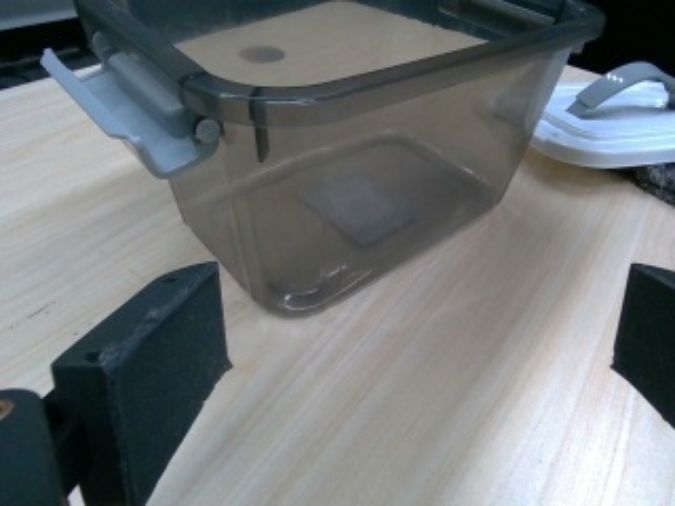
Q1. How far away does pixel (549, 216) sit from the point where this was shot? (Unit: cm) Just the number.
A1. 31.1

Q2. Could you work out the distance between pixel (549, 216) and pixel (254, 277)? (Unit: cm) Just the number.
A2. 21.1

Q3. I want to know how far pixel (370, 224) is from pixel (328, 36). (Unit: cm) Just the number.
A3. 18.2

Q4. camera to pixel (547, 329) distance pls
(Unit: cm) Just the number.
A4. 23.7

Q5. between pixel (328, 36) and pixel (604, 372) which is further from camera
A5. pixel (328, 36)

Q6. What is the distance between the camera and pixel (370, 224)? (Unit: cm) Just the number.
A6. 21.9

